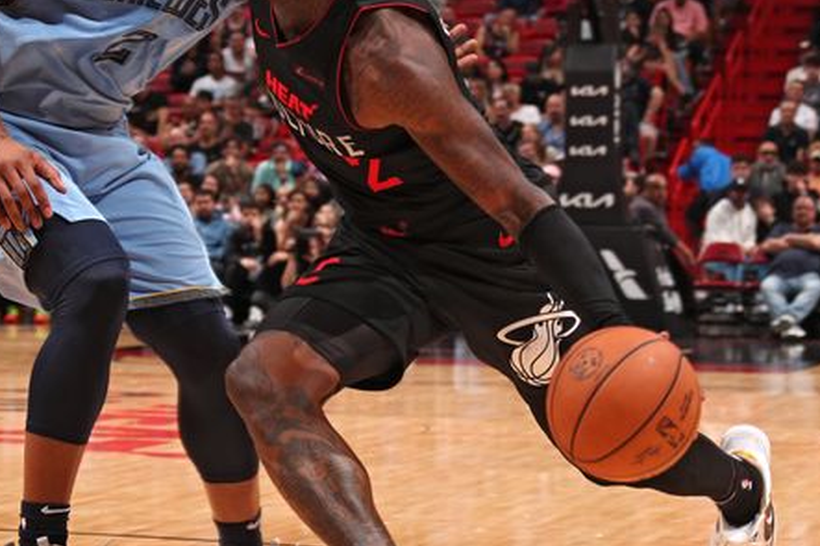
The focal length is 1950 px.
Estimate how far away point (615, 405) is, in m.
3.56
